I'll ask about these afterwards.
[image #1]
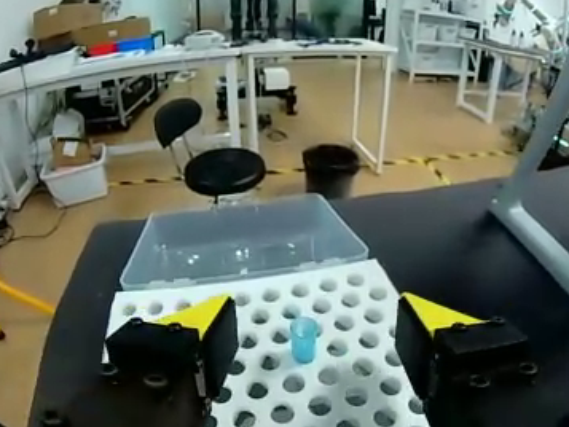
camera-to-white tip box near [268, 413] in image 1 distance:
3.9 inches.
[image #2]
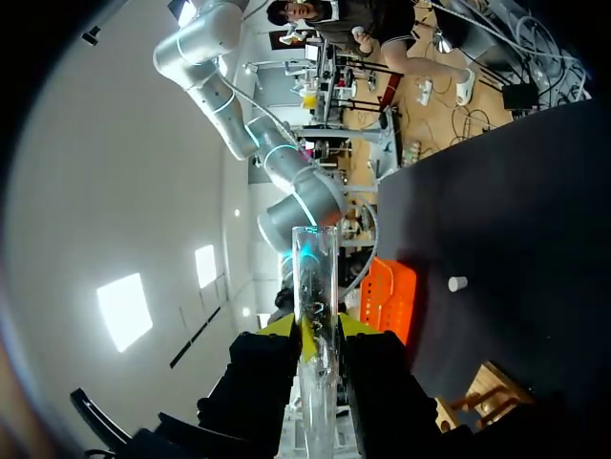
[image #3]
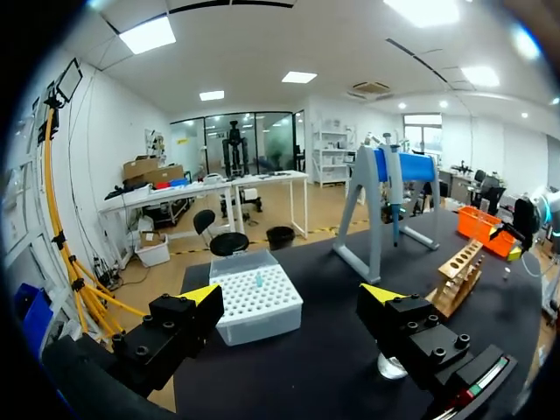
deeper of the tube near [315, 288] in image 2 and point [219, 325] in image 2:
Point [219, 325] in image 2.
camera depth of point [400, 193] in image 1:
13.0 inches.
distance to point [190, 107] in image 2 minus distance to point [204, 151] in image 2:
-27.1 inches.
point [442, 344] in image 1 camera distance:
2.9 inches.
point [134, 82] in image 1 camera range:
109.5 inches.
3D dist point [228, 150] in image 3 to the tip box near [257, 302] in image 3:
122.0 inches.
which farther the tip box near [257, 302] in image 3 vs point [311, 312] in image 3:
Point [311, 312] in image 3.
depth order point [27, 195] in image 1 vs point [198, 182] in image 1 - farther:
Point [27, 195] in image 1.
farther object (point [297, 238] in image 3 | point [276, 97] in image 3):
Point [276, 97] in image 3.
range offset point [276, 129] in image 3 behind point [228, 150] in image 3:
103.9 inches.
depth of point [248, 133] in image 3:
209.1 inches.
